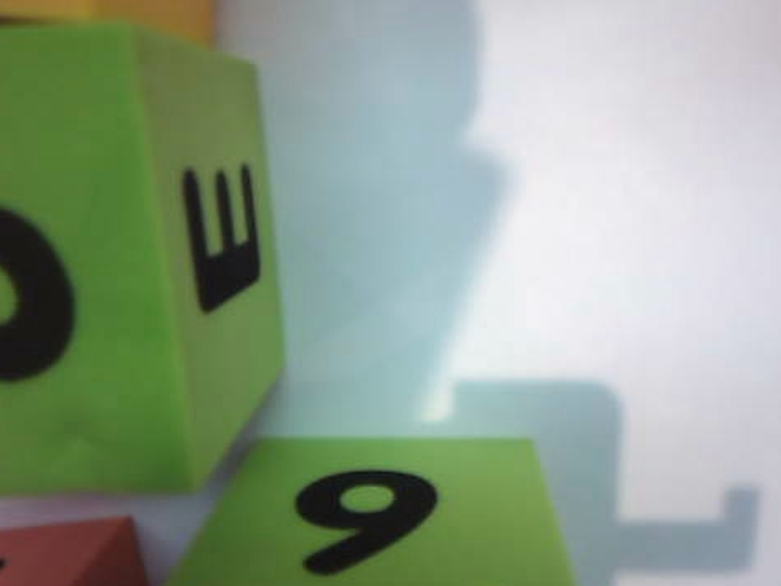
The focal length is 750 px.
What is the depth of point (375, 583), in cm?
9.3
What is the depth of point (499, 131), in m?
0.123
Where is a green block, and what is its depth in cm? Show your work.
Position in the image: (94, 347)
Edges: (90, 25), (95, 489)
Apparent size = √((95 - 90)² + (489 - 25)²) = 464 px
Physical size ≈ 4.9 cm
Distance = focal length × physical size / apparent size = 750 × 4.9 / 464 = 7.9 cm
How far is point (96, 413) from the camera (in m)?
0.083
